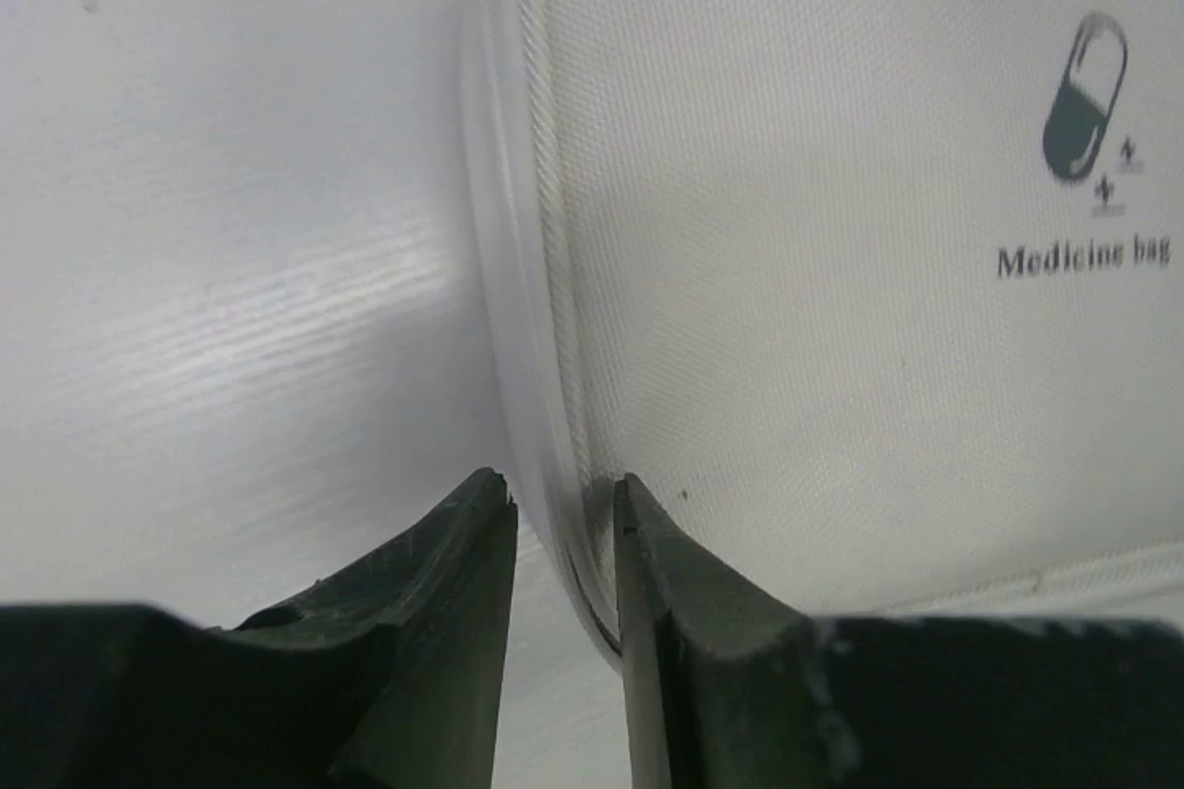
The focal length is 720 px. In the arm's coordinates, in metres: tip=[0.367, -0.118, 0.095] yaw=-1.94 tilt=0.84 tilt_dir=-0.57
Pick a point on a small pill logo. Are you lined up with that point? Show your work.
Small pill logo: pixel (1084, 102)
Going straight down, the gripper lands at: (547, 468)
Error right in the picture ≈ 0.159 m
Error up in the picture ≈ 0.100 m
Picture right, in the arm's axes = (cos(yaw), sin(yaw)) = (cos(-1.94), sin(-1.94)) = (-0.361, -0.933)
Picture up, in the arm's axes = (-sin(yaw), cos(yaw)) = (0.933, -0.361)
Move = error right × picture right + error up × picture up = 0.159 × (-0.361, -0.933) + 0.100 × (0.933, -0.361) = (0.036, -0.184) m
New position = tip + move = (0.367, -0.118) + (0.036, -0.184) = (0.403, -0.302) m
Length of the move = √(0.036² + (-0.184)²) = 0.187 m
Lined up (within 0.02 m)? 0.187 ≥ 0.02, so no
